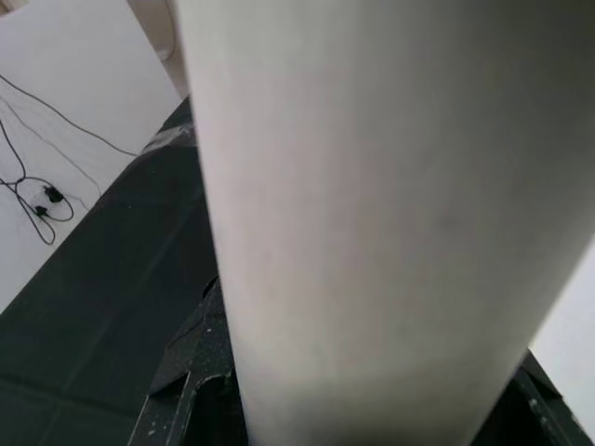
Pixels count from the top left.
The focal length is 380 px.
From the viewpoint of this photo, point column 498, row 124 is 3.8 centimeters away.
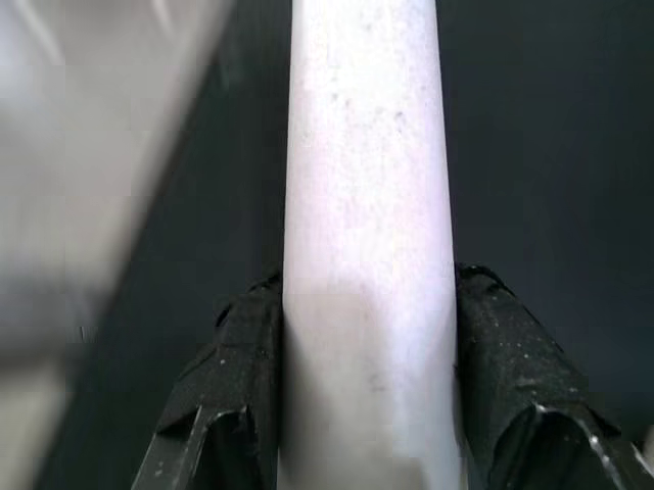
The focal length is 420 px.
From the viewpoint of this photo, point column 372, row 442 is 6.7 centimeters away.
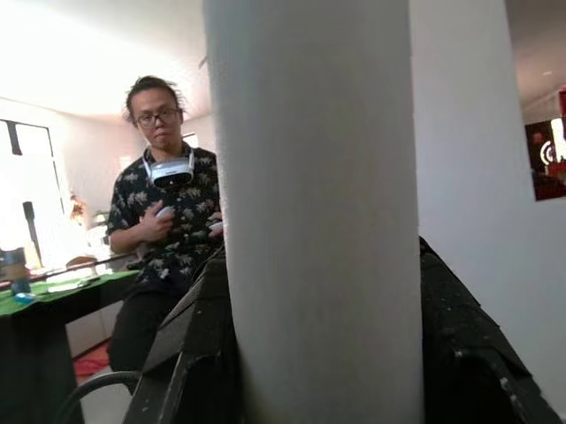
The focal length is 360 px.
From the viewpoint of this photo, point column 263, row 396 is 6.1 centimeters away.
